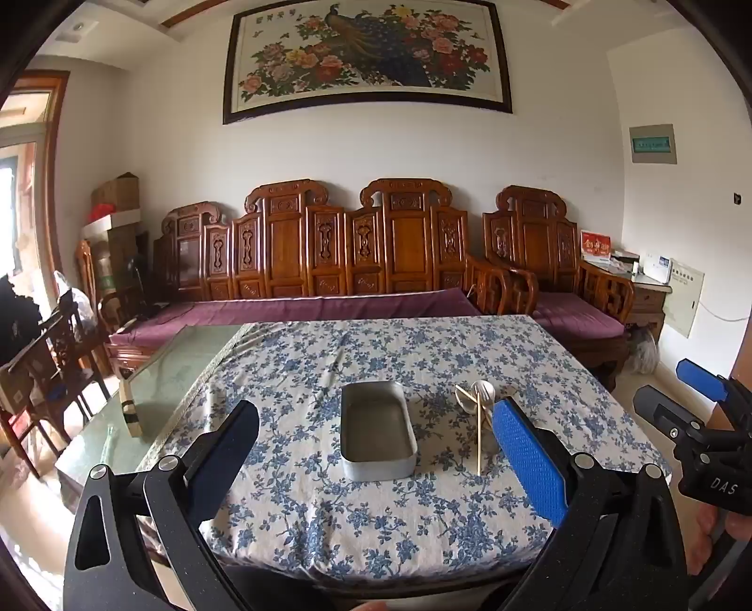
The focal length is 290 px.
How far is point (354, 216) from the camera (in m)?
1.541
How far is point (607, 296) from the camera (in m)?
1.238
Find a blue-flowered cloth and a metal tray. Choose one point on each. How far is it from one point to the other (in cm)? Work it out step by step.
Blue-flowered cloth: at (293, 516), depth ≈ 34.4 cm
Metal tray: at (379, 448), depth ≈ 47.8 cm
Offset in the image plane ≈ 14.3 cm
Depth offset = 47.8 - 34.4 = 13.4 cm
Distance = √(offset in the image plane² + depth offset²) = √(14.3² + 13.4²) = 19.6 cm
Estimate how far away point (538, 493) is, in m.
0.070
